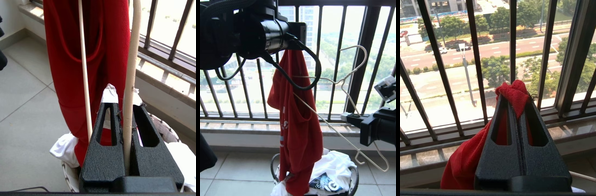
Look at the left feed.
the camera and pixel 16,19 less than 2 m apart?
Yes
Is pixel 157,91 farther from the camera than pixel 48,77, or is it the other way around? Tell me briefly.
Pixel 48,77 is the farther one.
how much further is pixel 40,59 than pixel 3,100 from the cam
Tell me briefly.
About 0.23 m.
How far off is pixel 24,74 from pixel 48,77? Tell me briefly.
About 0.20 m, straight-line.
how far away is pixel 164,88 from the camera in this shot
Tell me briefly.
Approximately 0.79 m.
How far are pixel 3,100 and pixel 40,59 from each other? Tell me briefly.
Estimated: 0.43 m.
camera to pixel 24,74 distance pls
Tell me briefly.
I'd say 1.34 m.
How distant is pixel 164,88 from pixel 16,19? Tell me briefly.
I'd say 1.35 m.
